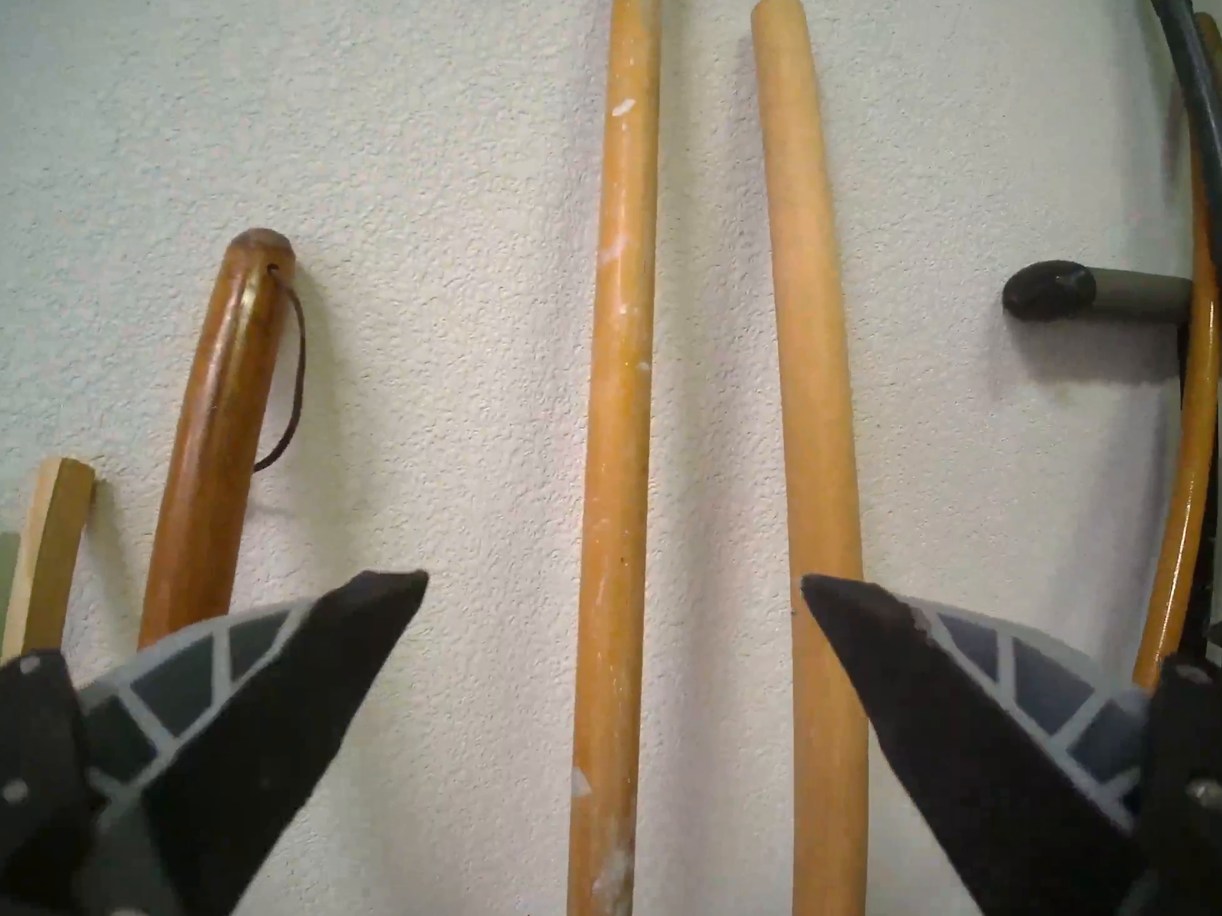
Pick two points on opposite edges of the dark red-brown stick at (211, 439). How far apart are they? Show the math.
True size: about 3.0 cm
Edges: (176, 433), (257, 449)
Size in the image = sqrt((257 - 176)^2 + (449 - 433)^2) = 83 px
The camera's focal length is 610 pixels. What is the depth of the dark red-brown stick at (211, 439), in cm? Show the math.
Depth = focal length * true size / size in the image = 610 * 3.0 / 83 = 22.0 cm
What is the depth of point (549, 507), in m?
0.305
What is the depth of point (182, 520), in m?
0.201
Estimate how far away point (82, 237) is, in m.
0.245
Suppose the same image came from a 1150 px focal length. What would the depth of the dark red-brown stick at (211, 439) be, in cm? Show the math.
Depth = focal length * true size / size in the image = 1150 * 3.0 / 83 = 41.6 cm
